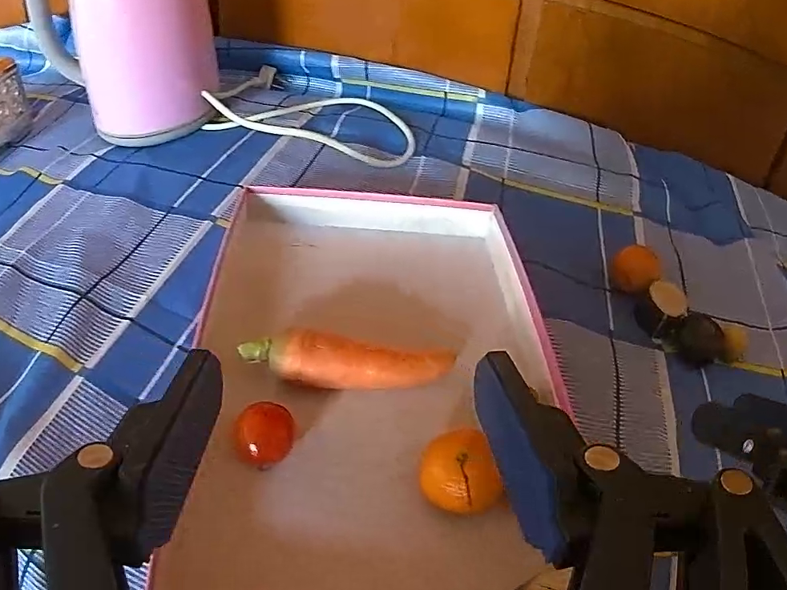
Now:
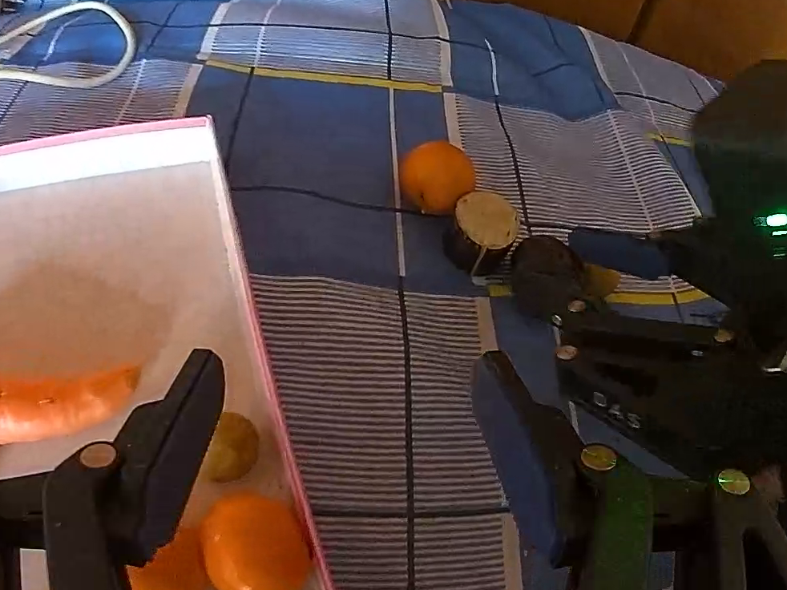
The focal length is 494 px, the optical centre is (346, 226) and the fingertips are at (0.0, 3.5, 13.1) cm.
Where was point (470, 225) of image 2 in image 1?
[658, 300]
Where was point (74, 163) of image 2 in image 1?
[385, 218]
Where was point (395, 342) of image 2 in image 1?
[610, 370]
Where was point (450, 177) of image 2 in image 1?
[647, 268]
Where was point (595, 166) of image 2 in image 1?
[734, 277]
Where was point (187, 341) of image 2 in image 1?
[483, 345]
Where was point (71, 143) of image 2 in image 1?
[385, 202]
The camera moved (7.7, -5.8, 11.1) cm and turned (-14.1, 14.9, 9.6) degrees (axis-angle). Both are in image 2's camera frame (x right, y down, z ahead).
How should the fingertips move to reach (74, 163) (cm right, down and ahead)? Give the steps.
In image 1: (385, 218)
Lens distortion: too large to triangulate
Depth ~ 23.3 cm
Right of the camera ~ -14.5 cm
Down from the camera ~ -3.3 cm
From the fingertips = (right, down, depth) - fingertips = (-14.5, -3.3, 23.3) - (0.0, 3.5, 13.1) = (-14.5, -6.8, 10.2) cm
Between the fingers? no
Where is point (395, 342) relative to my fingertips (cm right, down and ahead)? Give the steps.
In image 1: (610, 370)
Lens distortion: too large to triangulate
Depth ~ 21.2 cm
Right of the camera ~ 2.2 cm
Down from the camera ~ 5.1 cm
From the fingertips = (right, down, depth) - fingertips = (2.2, 5.1, 21.2) - (0.0, 3.5, 13.1) = (2.2, 1.6, 8.1) cm
Between the fingers? no
